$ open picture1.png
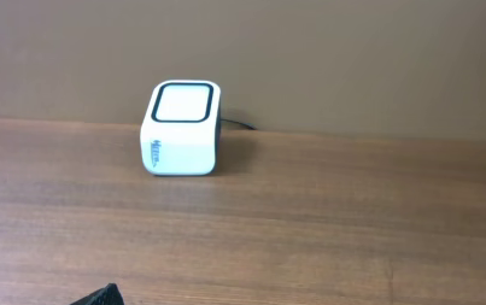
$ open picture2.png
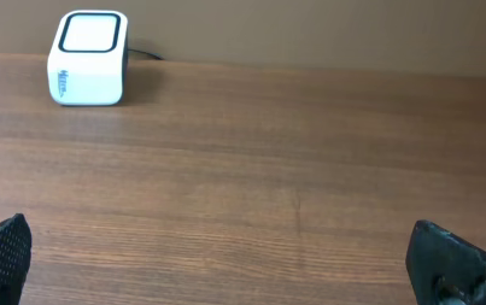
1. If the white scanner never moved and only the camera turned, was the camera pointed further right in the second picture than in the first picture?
yes
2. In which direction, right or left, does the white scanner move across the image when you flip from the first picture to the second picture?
left
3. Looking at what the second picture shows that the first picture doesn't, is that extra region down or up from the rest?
down
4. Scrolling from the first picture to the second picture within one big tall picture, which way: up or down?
down
